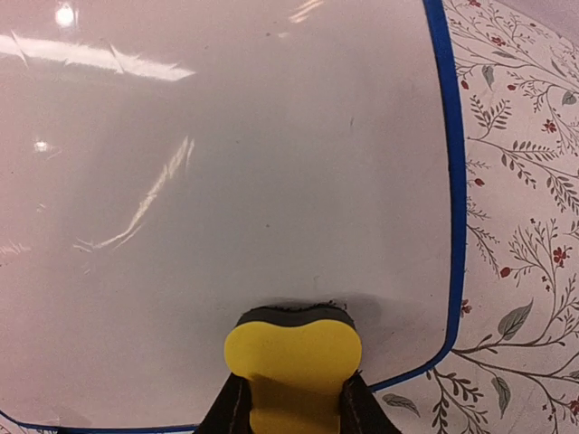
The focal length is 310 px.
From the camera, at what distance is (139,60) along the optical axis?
0.062 metres

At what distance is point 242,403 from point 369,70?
97mm

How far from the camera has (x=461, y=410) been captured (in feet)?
0.433

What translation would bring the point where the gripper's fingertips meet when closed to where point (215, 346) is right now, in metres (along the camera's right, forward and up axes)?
(-0.028, 0.005, 0.007)

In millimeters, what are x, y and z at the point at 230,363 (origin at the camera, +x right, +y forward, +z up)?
(-17, 79, -41)

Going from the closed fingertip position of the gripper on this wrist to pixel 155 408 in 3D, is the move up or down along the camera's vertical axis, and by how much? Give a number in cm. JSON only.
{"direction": "down", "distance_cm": 3.6}

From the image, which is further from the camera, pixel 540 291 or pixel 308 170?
pixel 540 291

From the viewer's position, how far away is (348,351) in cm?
7.7

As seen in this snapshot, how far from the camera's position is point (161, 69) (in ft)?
0.210

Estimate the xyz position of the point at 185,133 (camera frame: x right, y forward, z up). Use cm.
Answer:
(-2.6, 7.2, 2.0)

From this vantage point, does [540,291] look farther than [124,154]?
Yes

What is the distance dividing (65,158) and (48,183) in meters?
0.010

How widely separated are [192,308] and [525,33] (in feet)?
1.303

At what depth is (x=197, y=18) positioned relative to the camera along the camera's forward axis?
0.196ft

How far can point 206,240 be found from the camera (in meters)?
0.083

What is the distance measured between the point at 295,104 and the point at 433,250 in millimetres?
63

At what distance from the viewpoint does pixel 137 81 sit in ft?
0.212

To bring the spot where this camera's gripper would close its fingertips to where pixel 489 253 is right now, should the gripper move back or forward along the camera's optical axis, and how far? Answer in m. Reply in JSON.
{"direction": "forward", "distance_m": 0.068}

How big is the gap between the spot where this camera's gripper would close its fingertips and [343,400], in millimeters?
21

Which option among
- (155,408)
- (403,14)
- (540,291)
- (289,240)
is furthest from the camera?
(540,291)

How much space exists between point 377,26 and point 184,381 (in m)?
0.135

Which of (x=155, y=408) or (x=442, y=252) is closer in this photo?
(x=442, y=252)

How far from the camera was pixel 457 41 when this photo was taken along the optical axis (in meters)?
0.228

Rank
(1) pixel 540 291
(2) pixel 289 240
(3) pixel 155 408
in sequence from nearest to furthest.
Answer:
(2) pixel 289 240 < (3) pixel 155 408 < (1) pixel 540 291

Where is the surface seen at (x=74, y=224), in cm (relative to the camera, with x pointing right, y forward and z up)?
(-6.5, 7.7, -0.3)

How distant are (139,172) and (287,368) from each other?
6.6 centimetres

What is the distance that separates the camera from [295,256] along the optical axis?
0.087 meters
